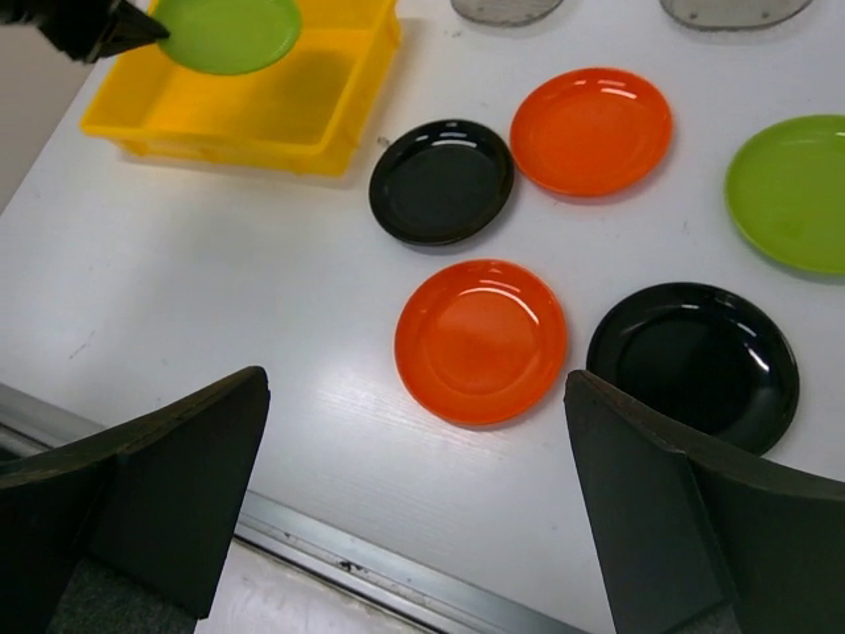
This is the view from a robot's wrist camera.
the orange plate near (x=482, y=329) span across: 150 mm
the green plate near (x=784, y=185) depth value: 439 mm
far object the yellow plastic bin vs the orange plate near (x=482, y=329): The yellow plastic bin
